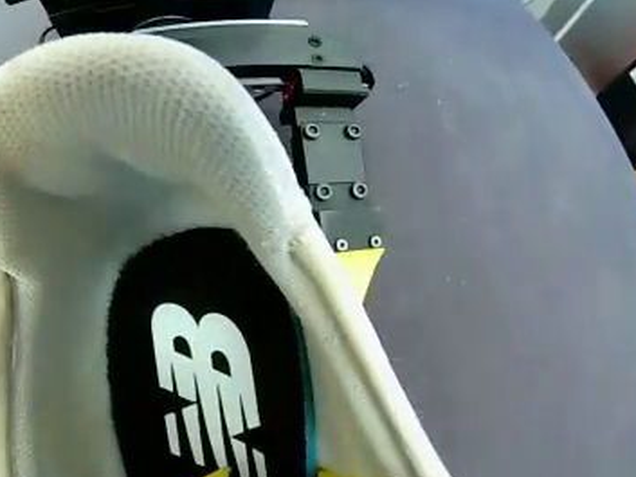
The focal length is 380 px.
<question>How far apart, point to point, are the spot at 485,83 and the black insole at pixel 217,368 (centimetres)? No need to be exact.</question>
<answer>25 centimetres</answer>
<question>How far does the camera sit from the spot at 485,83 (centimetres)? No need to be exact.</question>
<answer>24 centimetres</answer>
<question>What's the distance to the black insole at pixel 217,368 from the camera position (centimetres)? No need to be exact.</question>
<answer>10 centimetres</answer>
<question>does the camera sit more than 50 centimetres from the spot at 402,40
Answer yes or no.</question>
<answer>No</answer>
